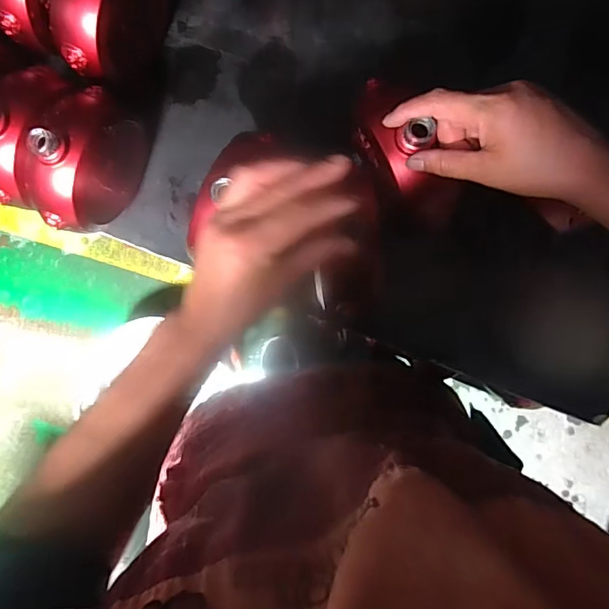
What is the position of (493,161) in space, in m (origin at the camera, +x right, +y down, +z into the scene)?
(0.128, -0.101, 0.339)

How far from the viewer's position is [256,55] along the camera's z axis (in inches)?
20.04

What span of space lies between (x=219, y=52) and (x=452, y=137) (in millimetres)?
296

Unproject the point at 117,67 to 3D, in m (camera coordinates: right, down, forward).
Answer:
(-0.188, -0.238, 0.441)

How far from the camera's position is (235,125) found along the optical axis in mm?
517

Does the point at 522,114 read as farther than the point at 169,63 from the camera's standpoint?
No

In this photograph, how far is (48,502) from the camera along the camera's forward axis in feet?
1.00

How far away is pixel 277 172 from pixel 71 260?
1.21 metres

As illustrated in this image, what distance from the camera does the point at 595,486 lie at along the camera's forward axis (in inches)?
53.06

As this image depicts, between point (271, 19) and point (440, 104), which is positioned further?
point (271, 19)

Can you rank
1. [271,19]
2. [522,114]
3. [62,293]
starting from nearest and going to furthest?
[522,114] → [271,19] → [62,293]

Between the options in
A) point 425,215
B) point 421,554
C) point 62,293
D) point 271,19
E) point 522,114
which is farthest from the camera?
point 62,293

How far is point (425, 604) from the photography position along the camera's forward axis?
177 millimetres

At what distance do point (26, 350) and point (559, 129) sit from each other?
4.817 ft

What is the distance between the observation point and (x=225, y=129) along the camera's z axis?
1.699 feet

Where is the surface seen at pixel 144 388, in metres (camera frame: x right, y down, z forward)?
(-0.112, 0.056, 0.330)

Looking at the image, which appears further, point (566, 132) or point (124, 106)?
point (124, 106)

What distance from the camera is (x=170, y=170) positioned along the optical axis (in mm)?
525

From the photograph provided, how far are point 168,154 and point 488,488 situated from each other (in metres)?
0.44

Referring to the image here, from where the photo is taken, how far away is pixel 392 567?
0.19m

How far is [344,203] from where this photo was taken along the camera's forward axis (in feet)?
1.03

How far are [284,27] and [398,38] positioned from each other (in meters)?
0.12

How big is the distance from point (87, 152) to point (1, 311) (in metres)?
1.21
